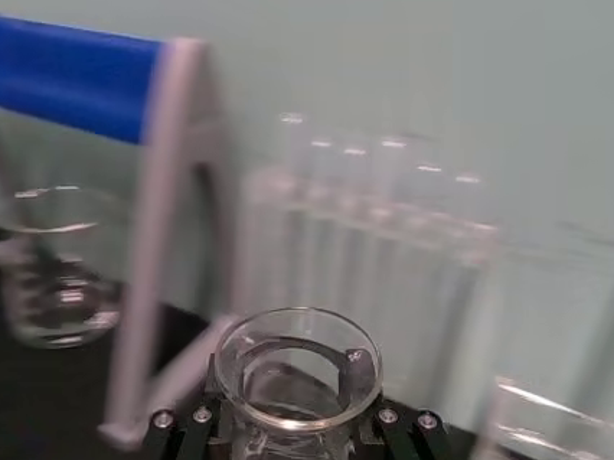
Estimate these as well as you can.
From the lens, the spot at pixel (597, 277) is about 36.9 cm away.
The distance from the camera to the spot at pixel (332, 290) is 46.2 cm.
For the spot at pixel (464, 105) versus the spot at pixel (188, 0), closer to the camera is the spot at pixel (464, 105).
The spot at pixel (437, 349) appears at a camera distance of 44.2 cm.
